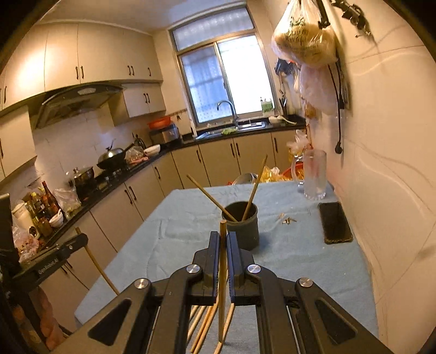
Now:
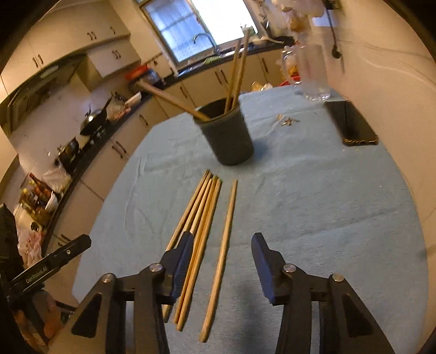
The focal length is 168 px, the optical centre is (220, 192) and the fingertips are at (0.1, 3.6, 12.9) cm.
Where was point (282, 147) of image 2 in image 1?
[279, 243]
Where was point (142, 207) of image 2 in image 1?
[164, 266]
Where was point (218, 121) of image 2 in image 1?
[241, 224]
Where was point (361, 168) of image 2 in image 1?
[333, 261]
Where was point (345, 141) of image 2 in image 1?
[326, 241]
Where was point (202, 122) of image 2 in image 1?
[228, 221]
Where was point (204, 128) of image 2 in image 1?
[228, 226]
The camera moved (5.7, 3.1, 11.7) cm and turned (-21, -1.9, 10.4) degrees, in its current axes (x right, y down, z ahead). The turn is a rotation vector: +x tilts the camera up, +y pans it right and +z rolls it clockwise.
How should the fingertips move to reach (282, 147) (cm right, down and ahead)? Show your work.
Same point in image 1: (279, 243)
Lens distortion: too large to triangulate
Depth: about 27.6 cm
Right of the camera: about 10.8 cm
Down from the camera: about -7.8 cm
From the fingertips = (right, down, depth) - fingertips = (10.8, -7.8, 27.6) - (0.1, 3.6, 12.9) = (10.7, -11.4, 14.7) cm
Between the fingers? no
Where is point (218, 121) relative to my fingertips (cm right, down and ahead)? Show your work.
Same point in image 1: (241, 224)
Lens distortion: too large to triangulate
Depth: about 22.6 cm
Right of the camera: about -0.4 cm
Down from the camera: about -10.2 cm
From the fingertips = (right, down, depth) - fingertips = (-0.4, -10.2, 22.6) - (0.1, 3.6, 12.9) = (-0.5, -13.8, 9.7) cm
Between the fingers? no
